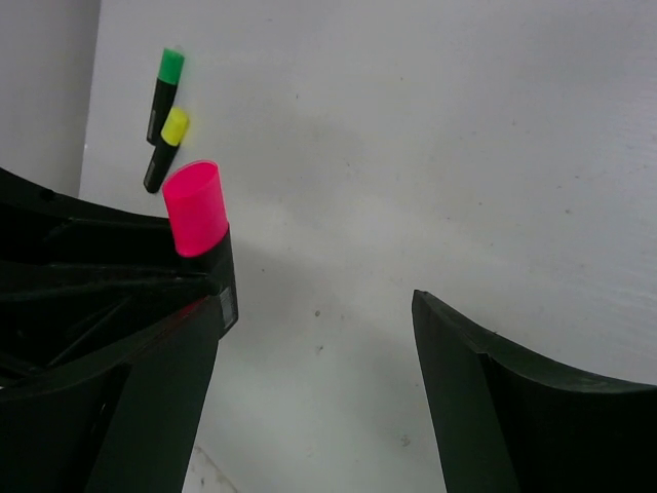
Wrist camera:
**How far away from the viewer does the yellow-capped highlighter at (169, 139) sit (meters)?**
0.427 m

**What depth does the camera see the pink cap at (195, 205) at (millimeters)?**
155 mm

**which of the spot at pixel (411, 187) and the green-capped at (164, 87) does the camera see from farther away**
the green-capped at (164, 87)

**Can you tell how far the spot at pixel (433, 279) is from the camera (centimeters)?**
25.2 cm

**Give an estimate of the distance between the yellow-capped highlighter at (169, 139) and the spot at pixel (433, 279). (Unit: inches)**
12.7 in

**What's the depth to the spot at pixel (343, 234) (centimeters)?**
29.8 cm

